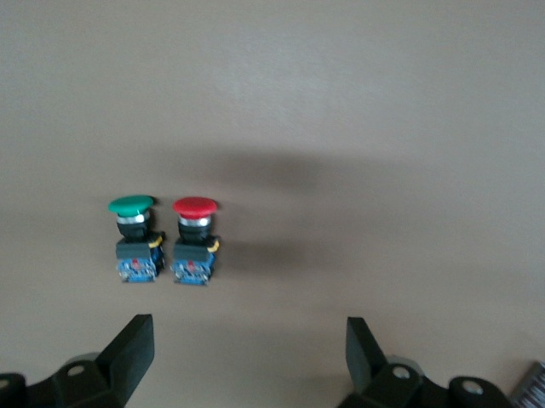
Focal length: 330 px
Operator: How far away from the viewer does the spot at pixel 522,23 sit? (Unit: cm) No need to be exact. Number only.
Robot: 27
Operator: what is distance between the spot at pixel 116,203 and the spot at pixel 252,53
(Unit: cm) No need to be exact. Number only.
Robot: 18
Operator: From where this photo was taken, how far away is the spot at pixel 208,199? (Unit: cm) No need to be exact. Number only.
Robot: 31
Operator: Under 70 centimeters from the camera, the spot at pixel 116,203? Yes or no?
Robot: yes
Operator: Which sits in front relative to the camera, the spot at pixel 252,53 or the spot at pixel 93,230?
Robot: spot at pixel 252,53
Operator: Tell me the distance from the viewpoint to the spot at pixel 146,15. (Unit: cm) No need to be exact. Number only.
Robot: 27
Operator: Depth reading at the spot at pixel 415,204? (Unit: cm) No need to be exact. Number only.
Robot: 31
Operator: How far is the spot at pixel 208,199 located from the spot at pixel 93,230? (Unit: cm) No need to be exact. Number only.
Robot: 12
